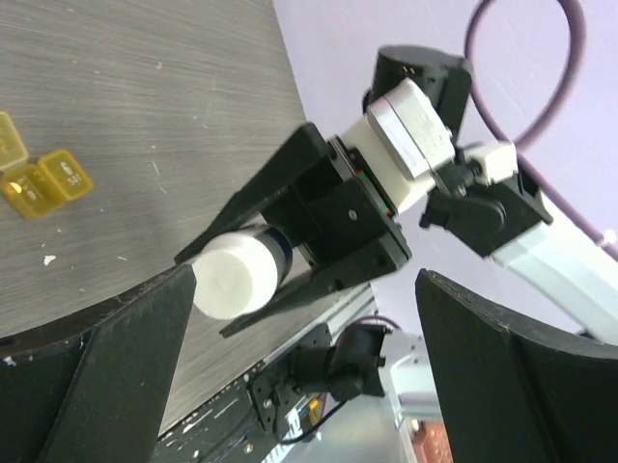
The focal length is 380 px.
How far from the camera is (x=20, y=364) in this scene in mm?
60

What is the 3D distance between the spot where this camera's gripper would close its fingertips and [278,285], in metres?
0.079

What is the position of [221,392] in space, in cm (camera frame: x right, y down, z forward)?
(-10.1, 18.4, 43.4)

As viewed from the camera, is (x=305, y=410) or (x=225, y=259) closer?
(x=225, y=259)

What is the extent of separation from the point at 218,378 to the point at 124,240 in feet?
0.620

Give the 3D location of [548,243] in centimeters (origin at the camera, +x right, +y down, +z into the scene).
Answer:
(17.9, 0.8, 28.0)

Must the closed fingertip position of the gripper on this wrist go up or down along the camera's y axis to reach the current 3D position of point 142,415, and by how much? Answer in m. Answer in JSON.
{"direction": "down", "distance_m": 0.035}

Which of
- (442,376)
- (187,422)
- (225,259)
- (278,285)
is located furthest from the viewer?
(187,422)

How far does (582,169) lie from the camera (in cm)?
58.3

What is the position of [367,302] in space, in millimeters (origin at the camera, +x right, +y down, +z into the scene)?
(121, 145, 789)

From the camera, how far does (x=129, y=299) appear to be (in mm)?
106

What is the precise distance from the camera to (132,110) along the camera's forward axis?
0.417 metres

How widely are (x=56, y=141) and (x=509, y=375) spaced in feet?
1.301

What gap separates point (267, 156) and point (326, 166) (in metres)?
0.386

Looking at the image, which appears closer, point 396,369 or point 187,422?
point 187,422

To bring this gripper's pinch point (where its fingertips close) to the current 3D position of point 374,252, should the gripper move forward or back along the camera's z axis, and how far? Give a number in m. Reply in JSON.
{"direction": "forward", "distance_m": 0.068}

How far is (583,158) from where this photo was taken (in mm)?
580

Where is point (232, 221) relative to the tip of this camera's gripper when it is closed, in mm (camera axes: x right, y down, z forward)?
(-45, -24, 84)

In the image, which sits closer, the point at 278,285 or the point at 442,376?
the point at 442,376

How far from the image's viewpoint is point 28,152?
32.1 centimetres

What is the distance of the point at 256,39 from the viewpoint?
0.655 metres

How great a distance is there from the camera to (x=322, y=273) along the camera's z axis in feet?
0.763

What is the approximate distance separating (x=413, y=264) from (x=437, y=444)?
43.6 centimetres

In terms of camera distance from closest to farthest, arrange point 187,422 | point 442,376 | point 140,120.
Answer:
point 442,376 < point 187,422 < point 140,120

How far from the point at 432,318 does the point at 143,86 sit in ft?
1.424

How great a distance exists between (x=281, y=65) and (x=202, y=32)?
198mm

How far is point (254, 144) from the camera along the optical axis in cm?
58.6
